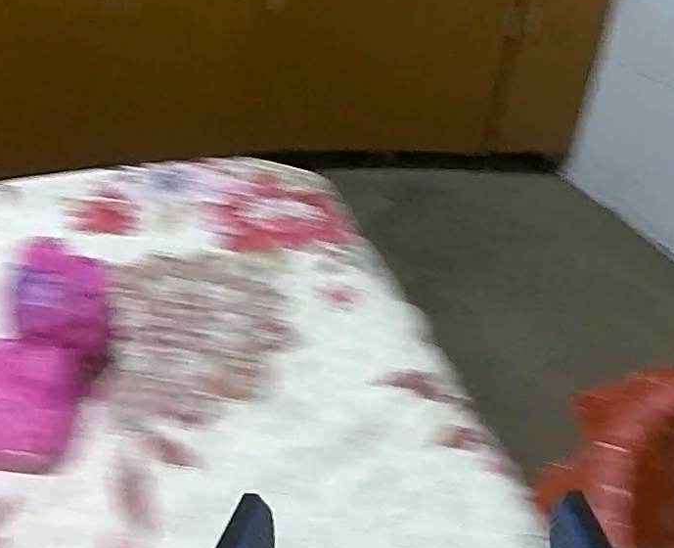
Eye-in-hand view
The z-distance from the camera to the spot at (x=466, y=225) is 166 centimetres.
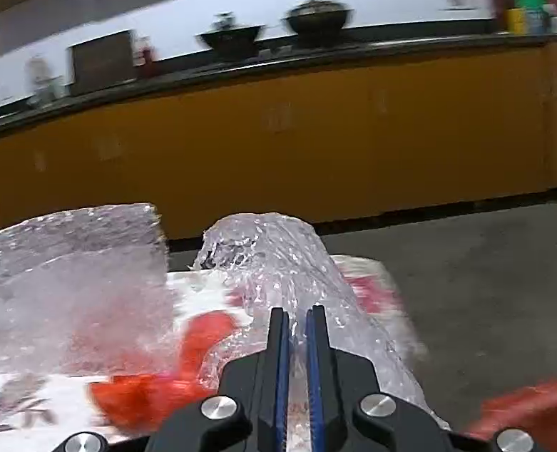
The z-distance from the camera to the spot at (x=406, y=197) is 183 centimetres.
